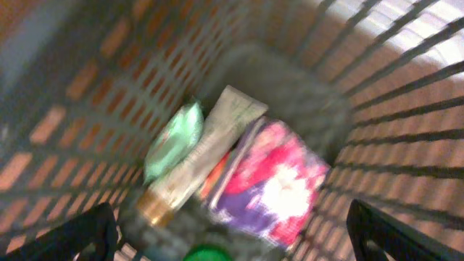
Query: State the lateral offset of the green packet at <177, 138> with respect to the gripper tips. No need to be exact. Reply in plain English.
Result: From here, 7 cm to the left.
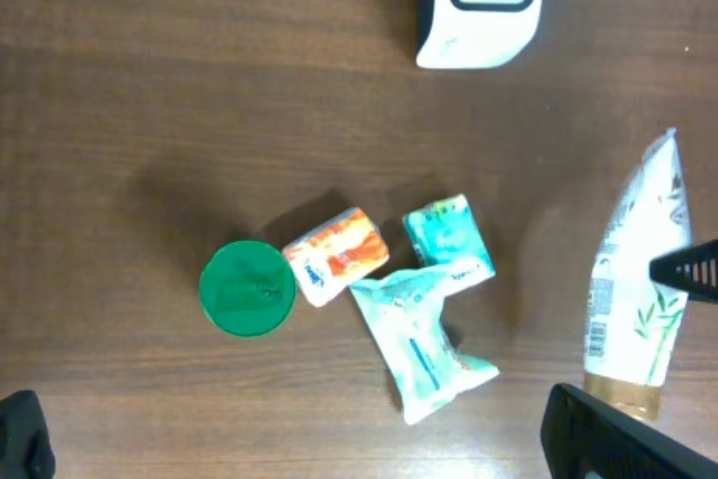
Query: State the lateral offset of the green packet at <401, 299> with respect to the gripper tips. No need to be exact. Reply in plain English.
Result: From here, 8 cm to the right.
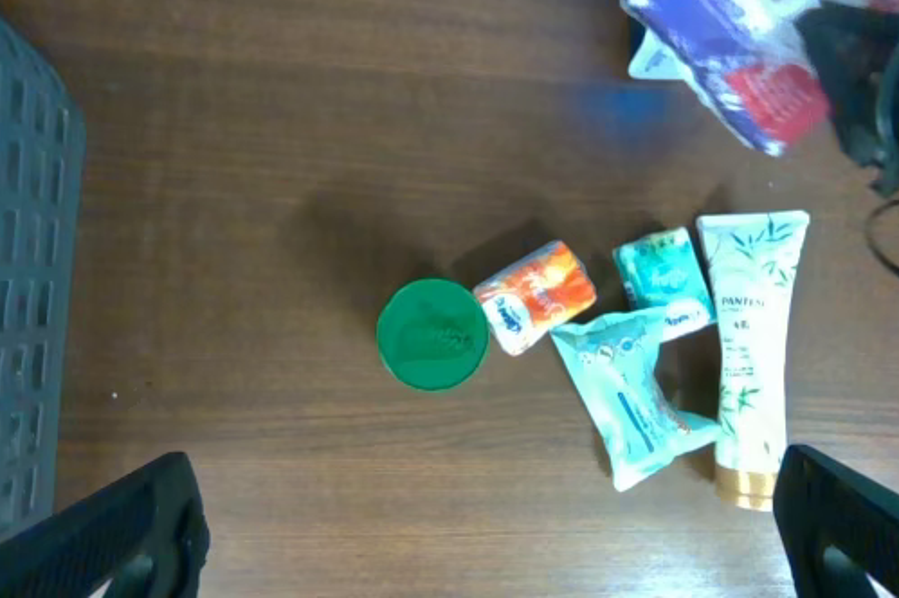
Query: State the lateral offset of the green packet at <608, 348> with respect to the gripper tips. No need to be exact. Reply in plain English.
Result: From here, 8 cm to the right.
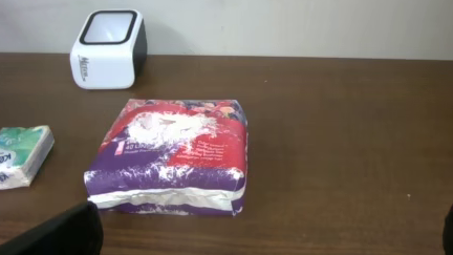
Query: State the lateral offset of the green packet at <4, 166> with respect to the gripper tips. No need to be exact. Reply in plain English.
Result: From here, 25 cm to the left.
